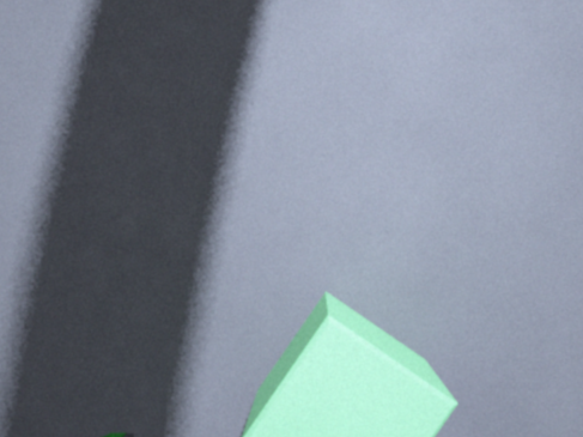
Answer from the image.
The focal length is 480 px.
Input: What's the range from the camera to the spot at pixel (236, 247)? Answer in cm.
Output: Approximately 17.2cm.
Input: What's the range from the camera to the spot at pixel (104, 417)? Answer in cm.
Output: Approximately 17.5cm.
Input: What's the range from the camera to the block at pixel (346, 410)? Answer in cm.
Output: Approximately 12.8cm.
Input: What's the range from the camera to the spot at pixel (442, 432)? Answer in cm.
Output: Approximately 16.8cm.
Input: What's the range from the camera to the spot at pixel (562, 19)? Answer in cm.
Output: Approximately 16.5cm.
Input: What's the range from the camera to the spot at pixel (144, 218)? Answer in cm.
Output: Approximately 17.3cm.
